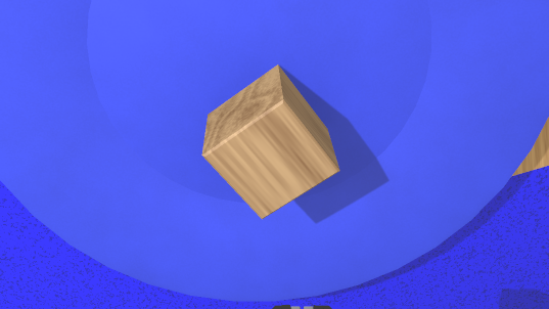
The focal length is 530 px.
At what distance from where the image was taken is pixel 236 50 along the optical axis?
0.219 metres

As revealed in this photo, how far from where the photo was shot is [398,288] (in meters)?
0.295

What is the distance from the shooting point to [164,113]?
231mm

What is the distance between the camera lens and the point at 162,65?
22.1 centimetres

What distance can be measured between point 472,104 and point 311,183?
0.081 m

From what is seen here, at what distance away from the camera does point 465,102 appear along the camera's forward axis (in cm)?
22.9

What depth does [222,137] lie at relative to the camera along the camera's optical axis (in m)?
0.201

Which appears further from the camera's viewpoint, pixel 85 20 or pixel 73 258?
pixel 73 258

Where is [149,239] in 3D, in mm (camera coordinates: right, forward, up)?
(-60, 255, -41)

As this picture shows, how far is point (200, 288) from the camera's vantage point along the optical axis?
0.874 ft

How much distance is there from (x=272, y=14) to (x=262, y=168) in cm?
6.2

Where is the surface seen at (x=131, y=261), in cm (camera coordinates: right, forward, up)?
(-6.9, 25.7, -5.2)

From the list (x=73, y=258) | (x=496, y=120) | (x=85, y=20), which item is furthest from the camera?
(x=73, y=258)

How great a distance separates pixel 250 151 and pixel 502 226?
0.154 meters

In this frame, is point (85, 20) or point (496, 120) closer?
point (85, 20)

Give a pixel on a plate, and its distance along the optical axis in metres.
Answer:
(176, 47), 0.217 metres

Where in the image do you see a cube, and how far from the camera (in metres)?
(269, 143), 0.198 metres

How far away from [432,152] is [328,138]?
5.2 cm

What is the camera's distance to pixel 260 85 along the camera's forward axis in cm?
21.7
